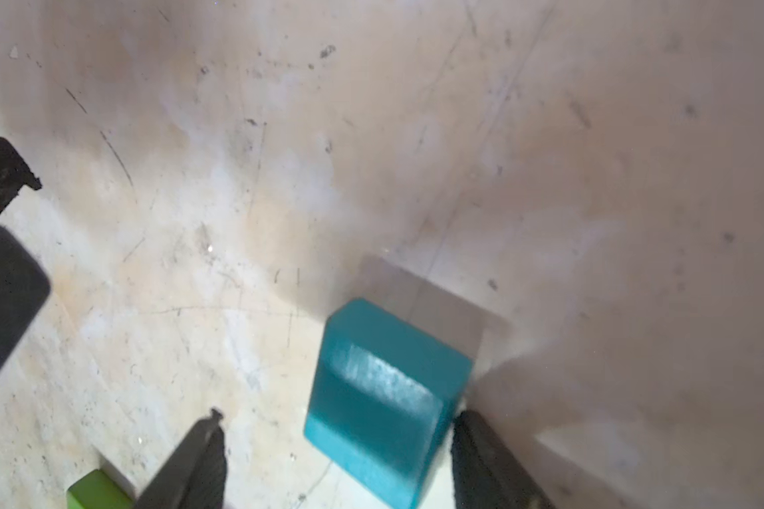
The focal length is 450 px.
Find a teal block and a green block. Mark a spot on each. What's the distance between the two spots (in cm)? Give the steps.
Teal block: pixel (392, 378), depth ≈ 9.0 cm
Green block: pixel (100, 506), depth ≈ 19.0 cm
Offset across the image ≈ 14.1 cm
Depth offset = 19.0 − 9.0 = 10.0 cm
Straight-line distance = √(offset across the image² + depth offset²) = √(14.1² + 10.0²) = 17.3 cm
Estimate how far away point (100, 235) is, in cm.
17.1
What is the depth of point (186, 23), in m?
0.124
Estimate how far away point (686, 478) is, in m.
0.076
